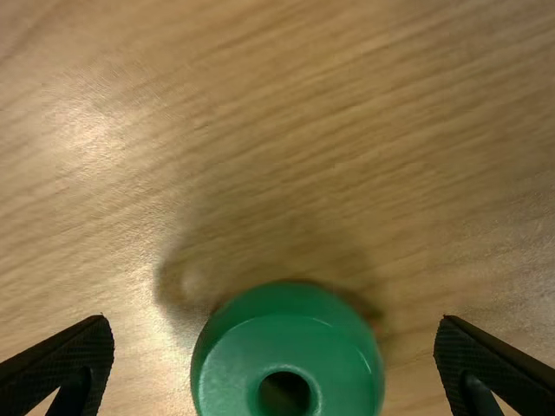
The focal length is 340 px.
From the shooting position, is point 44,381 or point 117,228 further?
point 117,228

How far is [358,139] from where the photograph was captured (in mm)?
104

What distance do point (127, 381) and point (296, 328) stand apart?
7.2 cm

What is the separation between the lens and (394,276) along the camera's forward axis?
10.8 cm

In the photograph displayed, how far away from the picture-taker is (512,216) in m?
0.10

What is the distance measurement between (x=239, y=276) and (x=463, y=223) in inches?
2.88

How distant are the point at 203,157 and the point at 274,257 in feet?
0.13

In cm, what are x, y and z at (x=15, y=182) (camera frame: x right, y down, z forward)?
(-8.8, -0.9, 11.4)

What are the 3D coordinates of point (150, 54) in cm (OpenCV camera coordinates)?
(-3.8, -4.9, 10.6)

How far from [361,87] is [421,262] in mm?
58

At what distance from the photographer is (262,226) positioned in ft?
0.36

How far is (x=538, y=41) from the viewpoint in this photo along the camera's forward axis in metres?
0.10

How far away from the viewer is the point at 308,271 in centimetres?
11.0

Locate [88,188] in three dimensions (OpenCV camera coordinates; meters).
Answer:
(-0.062, -0.007, 0.113)

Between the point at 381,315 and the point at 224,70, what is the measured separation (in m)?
0.09

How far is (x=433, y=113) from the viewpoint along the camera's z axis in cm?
10.1

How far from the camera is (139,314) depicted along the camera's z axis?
11.7 cm

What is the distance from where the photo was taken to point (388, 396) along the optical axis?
11.4 cm

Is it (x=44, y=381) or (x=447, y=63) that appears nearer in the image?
(x=44, y=381)

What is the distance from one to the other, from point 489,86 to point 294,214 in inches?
2.75
